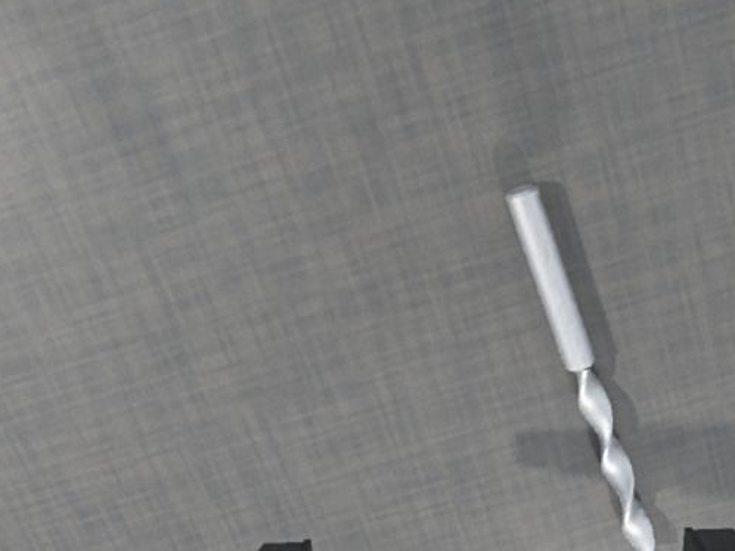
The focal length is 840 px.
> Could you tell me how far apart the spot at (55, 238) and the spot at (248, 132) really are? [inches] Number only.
1.7
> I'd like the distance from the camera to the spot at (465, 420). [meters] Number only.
0.173
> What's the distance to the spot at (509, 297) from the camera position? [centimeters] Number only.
16.4
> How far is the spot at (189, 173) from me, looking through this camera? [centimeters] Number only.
16.0
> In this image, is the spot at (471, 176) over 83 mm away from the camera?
yep
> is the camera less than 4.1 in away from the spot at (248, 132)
nope
